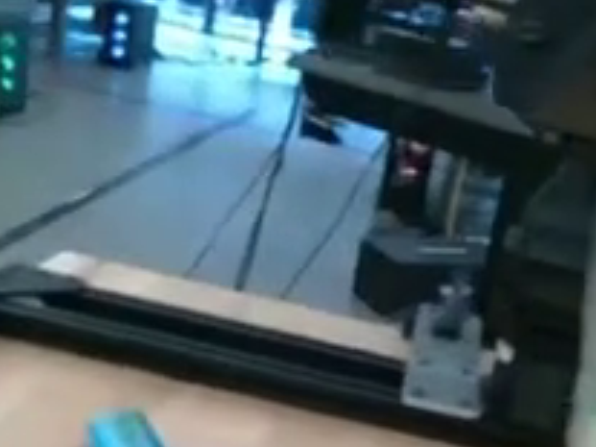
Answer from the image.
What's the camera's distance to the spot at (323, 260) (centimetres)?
~342.4 centimetres
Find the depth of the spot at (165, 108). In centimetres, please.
~525.2 centimetres
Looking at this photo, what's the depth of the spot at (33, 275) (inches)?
~26.3 inches
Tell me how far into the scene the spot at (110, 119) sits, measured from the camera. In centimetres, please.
~522.9 centimetres
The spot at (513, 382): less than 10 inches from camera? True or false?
False
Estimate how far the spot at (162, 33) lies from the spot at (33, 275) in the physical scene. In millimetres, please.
~4574 millimetres
